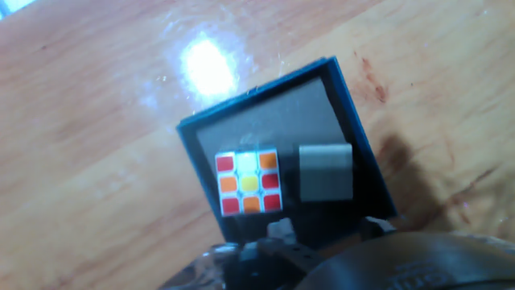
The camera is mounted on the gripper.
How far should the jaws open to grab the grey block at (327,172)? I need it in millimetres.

48 millimetres or so.

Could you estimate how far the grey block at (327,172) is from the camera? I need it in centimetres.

33.2 centimetres, roughly.

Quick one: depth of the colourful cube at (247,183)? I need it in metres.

Somewhere near 0.322 metres.

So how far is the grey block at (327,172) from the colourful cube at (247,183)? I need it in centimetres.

Straight line: 7.3 centimetres.

